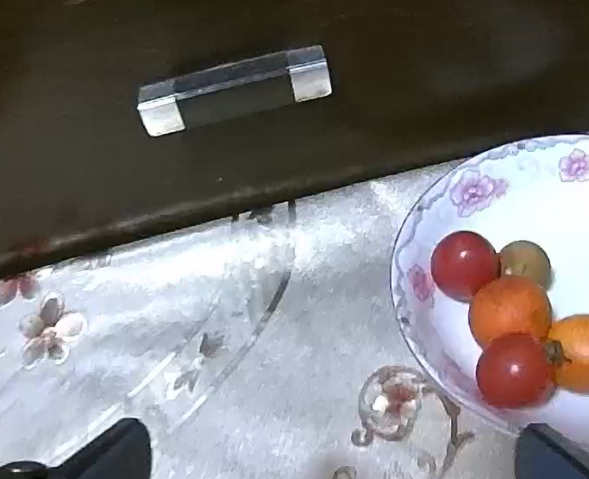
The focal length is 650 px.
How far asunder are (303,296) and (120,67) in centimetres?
14.3

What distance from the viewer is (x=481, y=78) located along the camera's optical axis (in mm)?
320

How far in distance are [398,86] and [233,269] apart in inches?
4.99

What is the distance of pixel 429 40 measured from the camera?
0.304 m

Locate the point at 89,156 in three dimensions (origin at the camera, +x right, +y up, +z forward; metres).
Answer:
(-0.107, 0.044, 0.322)

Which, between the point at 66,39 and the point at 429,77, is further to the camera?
the point at 429,77

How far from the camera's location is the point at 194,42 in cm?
29.1

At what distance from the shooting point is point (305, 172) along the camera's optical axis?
0.346 meters

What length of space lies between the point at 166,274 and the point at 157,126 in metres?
0.082

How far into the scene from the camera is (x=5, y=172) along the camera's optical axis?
12.58 inches

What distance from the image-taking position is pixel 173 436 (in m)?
0.270

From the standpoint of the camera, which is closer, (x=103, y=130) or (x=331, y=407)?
(x=331, y=407)

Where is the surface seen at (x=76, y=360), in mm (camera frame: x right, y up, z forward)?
(-112, -60, 310)

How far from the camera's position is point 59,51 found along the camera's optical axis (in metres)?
0.283

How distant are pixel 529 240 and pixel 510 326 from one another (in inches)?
2.06

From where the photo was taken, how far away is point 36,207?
336 millimetres

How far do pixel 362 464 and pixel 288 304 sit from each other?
0.094m

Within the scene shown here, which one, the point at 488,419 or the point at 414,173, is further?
the point at 414,173

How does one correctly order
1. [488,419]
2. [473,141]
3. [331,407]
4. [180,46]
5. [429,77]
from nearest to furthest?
[488,419], [331,407], [180,46], [429,77], [473,141]

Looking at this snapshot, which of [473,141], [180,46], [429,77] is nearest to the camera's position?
[180,46]

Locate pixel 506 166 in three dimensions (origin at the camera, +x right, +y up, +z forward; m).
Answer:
(0.107, 0.038, 0.312)

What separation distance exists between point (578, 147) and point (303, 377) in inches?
7.15

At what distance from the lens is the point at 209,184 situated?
343 mm
